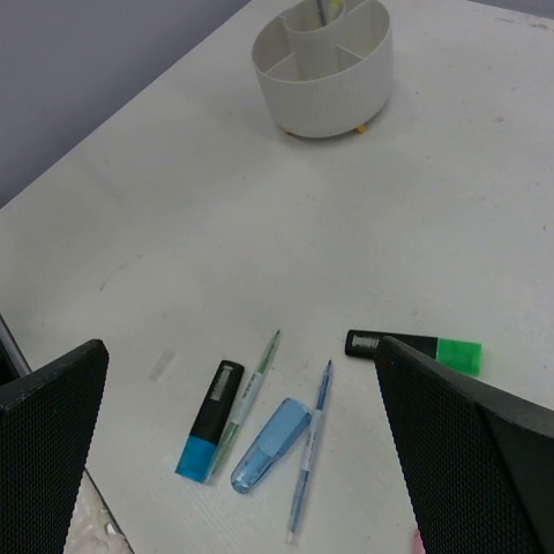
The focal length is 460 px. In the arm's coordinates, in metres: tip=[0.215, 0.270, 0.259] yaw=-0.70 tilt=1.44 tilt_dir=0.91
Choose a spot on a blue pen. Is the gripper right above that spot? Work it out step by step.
Blue pen: pixel (312, 451)
Where the gripper would land: (344, 469)
Error right in the picture ≈ -0.023 m
Error up in the picture ≈ 0.015 m
Picture right, in the arm's axes = (cos(yaw), sin(yaw)) = (cos(-0.70), sin(-0.70)) = (0.765, -0.644)
Picture up, in the arm's axes = (-sin(yaw), cos(yaw)) = (0.644, 0.765)
Move = error right × picture right + error up × picture up = -0.023 × (0.765, -0.644) + 0.015 × (0.644, 0.765) = (-0.008, 0.026) m
Goal = tip + move = (0.215, 0.270) + (-0.008, 0.026) = (0.207, 0.296) m
Distance to move = √((-0.008)² + 0.026²) = 0.027 m
Lined up (within 0.02 m)? 0.027 ≥ 0.02, so no
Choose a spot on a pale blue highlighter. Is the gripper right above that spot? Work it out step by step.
Pale blue highlighter: pixel (271, 443)
Where the gripper would land: (344, 469)
Error right in the picture ≈ -0.054 m
Error up in the picture ≈ 0.022 m
Picture right, in the arm's axes = (cos(yaw), sin(yaw)) = (cos(-0.70), sin(-0.70)) = (0.765, -0.644)
Picture up, in the arm's axes = (-sin(yaw), cos(yaw)) = (0.644, 0.765)
Move = error right × picture right + error up × picture up = -0.054 × (0.765, -0.644) + 0.022 × (0.644, 0.765) = (-0.027, 0.052) m
Goal = tip + move = (0.215, 0.270) + (-0.027, 0.052) = (0.188, 0.322) m
Distance to move = √((-0.027)² + 0.052²) = 0.059 m
Lined up (within 0.02 m)? 0.059 ≥ 0.02, so no
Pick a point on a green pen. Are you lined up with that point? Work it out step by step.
Green pen: pixel (256, 387)
Where the gripper would land: (344, 469)
Error right in the picture ≈ -0.068 m
Error up in the picture ≈ 0.072 m
Picture right, in the arm's axes = (cos(yaw), sin(yaw)) = (cos(-0.70), sin(-0.70)) = (0.765, -0.644)
Picture up, in the arm's axes = (-sin(yaw), cos(yaw)) = (0.644, 0.765)
Move = error right × picture right + error up × picture up = -0.068 × (0.765, -0.644) + 0.072 × (0.644, 0.765) = (-0.006, 0.099) m
Goal = tip + move = (0.215, 0.270) + (-0.006, 0.099) = (0.209, 0.369) m
Distance to move = √((-0.006)² + 0.099²) = 0.099 m
Lined up (within 0.02 m)? 0.099 ≥ 0.02, so no
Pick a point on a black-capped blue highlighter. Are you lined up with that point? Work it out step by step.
Black-capped blue highlighter: pixel (210, 421)
Where the gripper would land: (344, 469)
Error right in the picture ≈ -0.106 m
Error up in the picture ≈ 0.042 m
Picture right, in the arm's axes = (cos(yaw), sin(yaw)) = (cos(-0.70), sin(-0.70)) = (0.765, -0.644)
Picture up, in the arm's axes = (-sin(yaw), cos(yaw)) = (0.644, 0.765)
Move = error right × picture right + error up × picture up = -0.106 × (0.765, -0.644) + 0.042 × (0.644, 0.765) = (-0.054, 0.100) m
Goal = tip + move = (0.215, 0.270) + (-0.054, 0.100) = (0.161, 0.370) m
Distance to move = √((-0.054)² + 0.100²) = 0.114 m
Lined up (within 0.02 m)? 0.114 ≥ 0.02, so no
